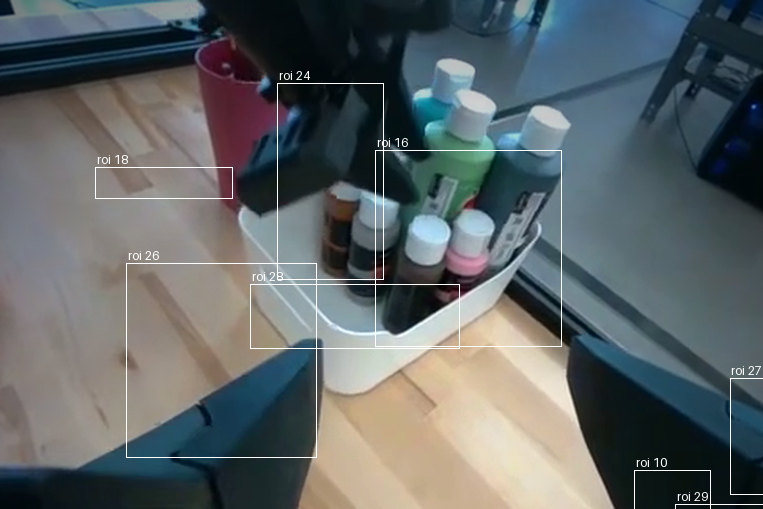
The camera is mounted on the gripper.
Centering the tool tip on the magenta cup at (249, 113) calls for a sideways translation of 13.2 centimeters to the left.
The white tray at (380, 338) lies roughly 19.3 centimeters from the fingertips.
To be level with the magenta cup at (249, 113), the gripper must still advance 31.0 centimeters.
